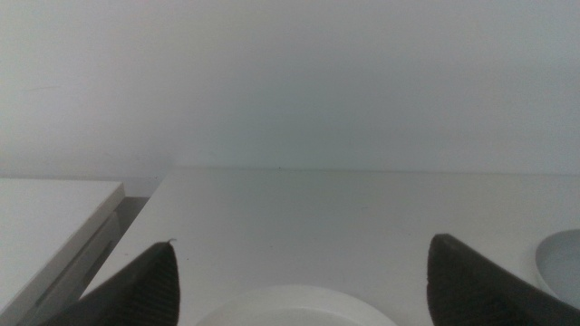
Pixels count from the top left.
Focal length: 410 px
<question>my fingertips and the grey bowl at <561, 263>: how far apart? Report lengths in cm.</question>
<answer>43.3</answer>
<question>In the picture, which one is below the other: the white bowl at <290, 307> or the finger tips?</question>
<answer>the white bowl at <290, 307></answer>
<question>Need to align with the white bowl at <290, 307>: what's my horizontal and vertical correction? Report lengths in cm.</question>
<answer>left: 0.3 / down: 18.3</answer>
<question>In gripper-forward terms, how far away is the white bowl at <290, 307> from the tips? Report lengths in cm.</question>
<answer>20.0</answer>
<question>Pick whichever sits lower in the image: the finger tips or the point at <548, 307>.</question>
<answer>the point at <548, 307></answer>
